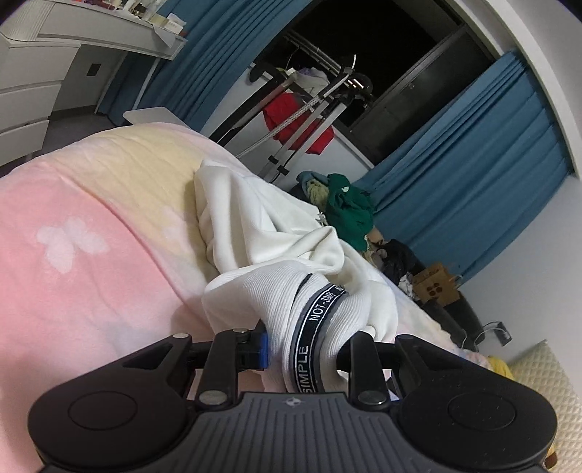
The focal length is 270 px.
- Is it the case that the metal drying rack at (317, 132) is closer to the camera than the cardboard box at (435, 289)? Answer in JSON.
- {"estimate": true}
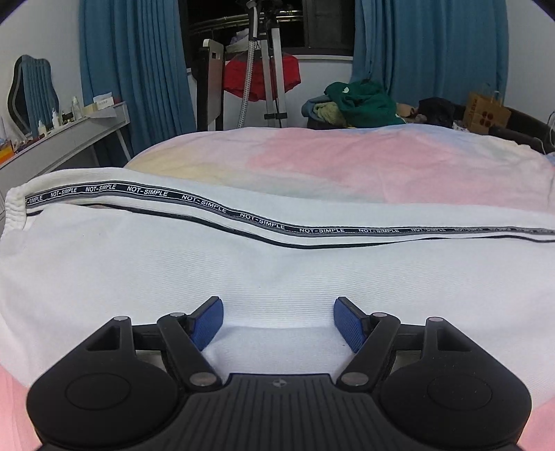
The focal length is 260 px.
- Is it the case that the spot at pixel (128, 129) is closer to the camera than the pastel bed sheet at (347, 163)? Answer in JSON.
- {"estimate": false}
